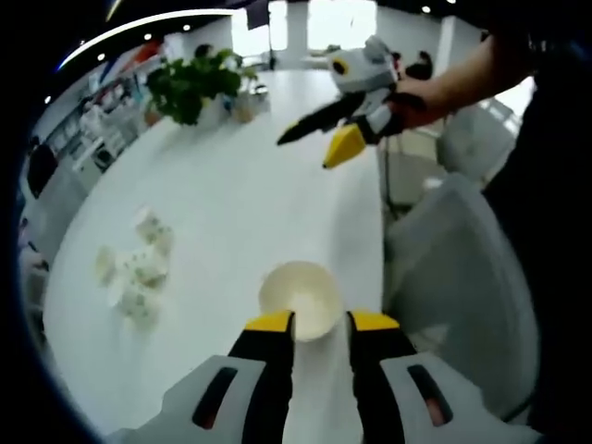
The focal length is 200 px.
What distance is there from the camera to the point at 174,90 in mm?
347

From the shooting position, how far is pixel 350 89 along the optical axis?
208 millimetres

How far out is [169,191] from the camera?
37.4cm

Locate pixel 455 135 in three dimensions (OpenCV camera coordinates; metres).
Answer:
(0.827, -0.551, 0.870)

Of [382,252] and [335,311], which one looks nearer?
[335,311]

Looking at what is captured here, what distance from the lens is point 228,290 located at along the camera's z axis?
0.248 metres

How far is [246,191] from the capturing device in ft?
1.198

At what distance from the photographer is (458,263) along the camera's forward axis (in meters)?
0.182

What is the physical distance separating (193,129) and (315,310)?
0.799 meters

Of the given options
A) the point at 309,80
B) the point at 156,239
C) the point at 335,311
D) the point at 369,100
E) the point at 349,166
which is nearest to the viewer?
the point at 335,311

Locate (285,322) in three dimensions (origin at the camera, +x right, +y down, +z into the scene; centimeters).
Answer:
(-1.7, 4.9, 9.4)

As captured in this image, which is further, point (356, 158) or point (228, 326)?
point (356, 158)

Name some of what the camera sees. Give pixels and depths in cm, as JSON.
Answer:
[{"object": "white paper cup", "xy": [301, 299], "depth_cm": 16.2}, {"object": "grey chair", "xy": [444, 268], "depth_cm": 19.9}, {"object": "potted plant", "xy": [194, 85], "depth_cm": 37.2}]

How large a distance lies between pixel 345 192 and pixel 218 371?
13.66 inches

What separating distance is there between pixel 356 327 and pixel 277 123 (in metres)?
0.621

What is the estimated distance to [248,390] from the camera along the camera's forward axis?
1.77 inches

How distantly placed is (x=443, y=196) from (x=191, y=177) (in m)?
0.515

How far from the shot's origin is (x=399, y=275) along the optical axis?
26.8 centimetres
